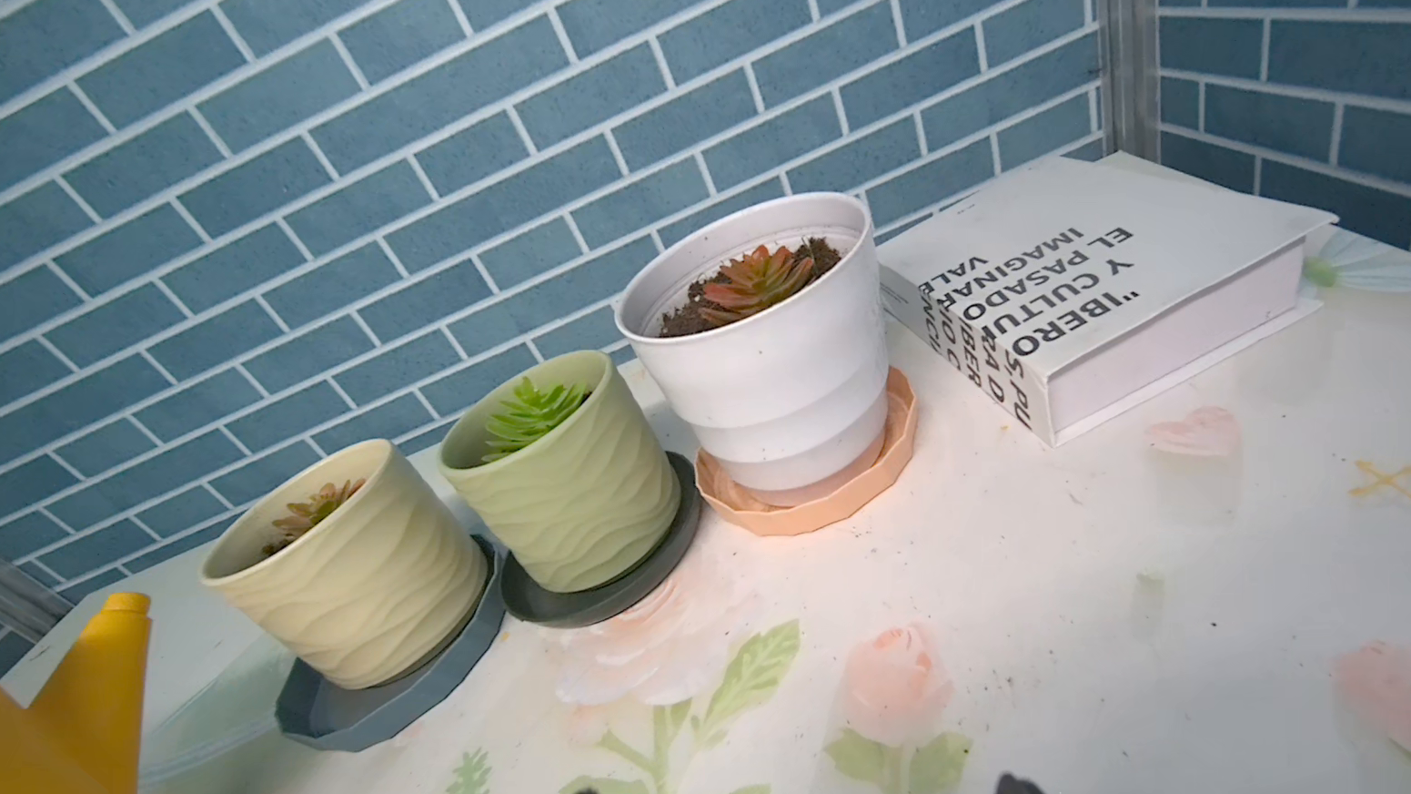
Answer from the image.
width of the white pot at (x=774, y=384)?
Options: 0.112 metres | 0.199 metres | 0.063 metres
0.112 metres

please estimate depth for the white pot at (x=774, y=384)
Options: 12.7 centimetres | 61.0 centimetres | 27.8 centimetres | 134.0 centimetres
27.8 centimetres

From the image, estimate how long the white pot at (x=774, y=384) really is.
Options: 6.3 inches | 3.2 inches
6.3 inches

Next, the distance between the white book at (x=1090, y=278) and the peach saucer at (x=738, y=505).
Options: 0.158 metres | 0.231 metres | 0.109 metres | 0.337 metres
0.231 metres

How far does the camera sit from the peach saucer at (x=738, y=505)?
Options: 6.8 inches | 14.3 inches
14.3 inches

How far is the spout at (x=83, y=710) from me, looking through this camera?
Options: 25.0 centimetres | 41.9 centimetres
25.0 centimetres

